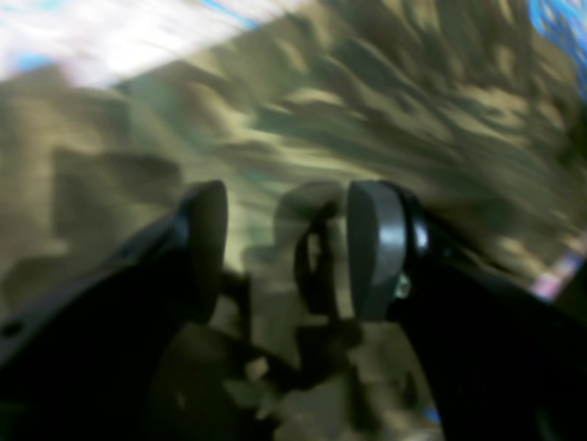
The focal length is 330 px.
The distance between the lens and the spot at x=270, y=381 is 15.4 cm.
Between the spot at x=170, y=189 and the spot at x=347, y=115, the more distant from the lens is the spot at x=347, y=115.
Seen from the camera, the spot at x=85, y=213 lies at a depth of 14.5 cm.
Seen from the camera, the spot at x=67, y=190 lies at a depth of 14.4 cm.
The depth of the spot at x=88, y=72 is 15.6 cm.
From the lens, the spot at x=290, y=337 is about 15.9 cm away.
